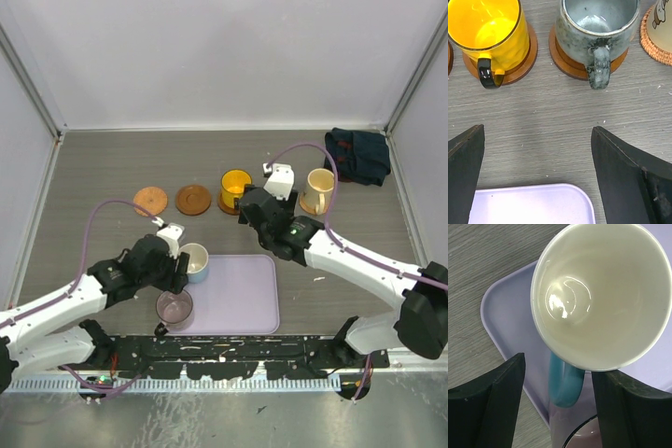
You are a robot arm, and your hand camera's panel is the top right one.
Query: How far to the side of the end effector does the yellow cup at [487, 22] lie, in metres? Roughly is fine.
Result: left 0.07 metres
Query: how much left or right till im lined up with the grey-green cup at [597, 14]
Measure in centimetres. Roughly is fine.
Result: right 8 centimetres
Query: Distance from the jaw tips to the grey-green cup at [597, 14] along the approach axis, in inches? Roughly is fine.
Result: 8 inches
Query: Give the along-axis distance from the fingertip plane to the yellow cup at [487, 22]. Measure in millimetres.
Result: 215 millimetres
